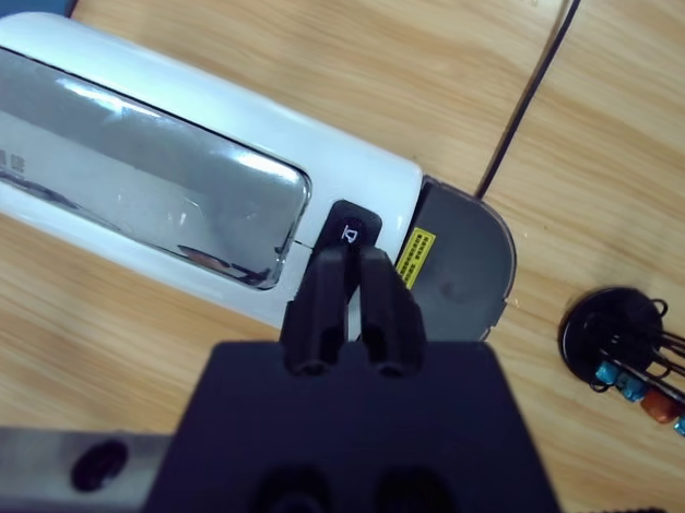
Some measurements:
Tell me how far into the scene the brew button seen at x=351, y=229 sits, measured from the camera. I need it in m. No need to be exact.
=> around 0.12m
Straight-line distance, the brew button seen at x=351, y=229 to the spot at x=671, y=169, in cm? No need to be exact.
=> around 39cm
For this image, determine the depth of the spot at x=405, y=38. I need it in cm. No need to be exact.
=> around 32cm
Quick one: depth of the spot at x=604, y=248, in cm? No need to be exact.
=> around 33cm
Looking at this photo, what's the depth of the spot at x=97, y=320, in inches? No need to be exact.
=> around 15in
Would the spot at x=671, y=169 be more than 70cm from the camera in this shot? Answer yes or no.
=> no
